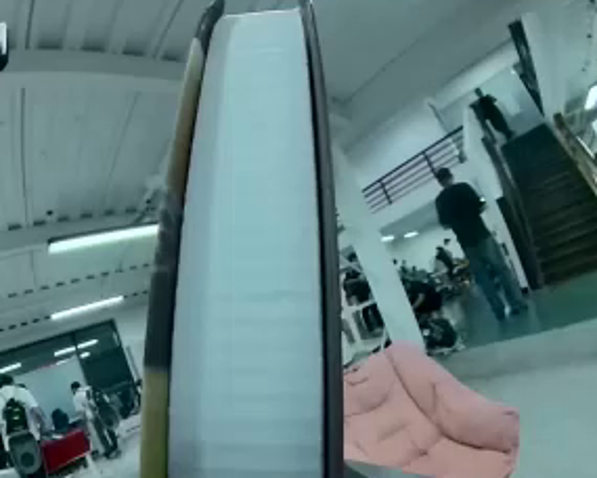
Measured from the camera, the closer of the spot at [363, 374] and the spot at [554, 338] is the spot at [363, 374].
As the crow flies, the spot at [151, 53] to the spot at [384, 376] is 7.1 feet.
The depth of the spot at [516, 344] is 7.8 feet.
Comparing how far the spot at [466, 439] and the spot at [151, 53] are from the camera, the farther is the spot at [151, 53].
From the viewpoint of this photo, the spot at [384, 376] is 4.4 feet away.
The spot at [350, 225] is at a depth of 10.4 feet.
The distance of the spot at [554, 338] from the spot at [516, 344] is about 1.1 feet.
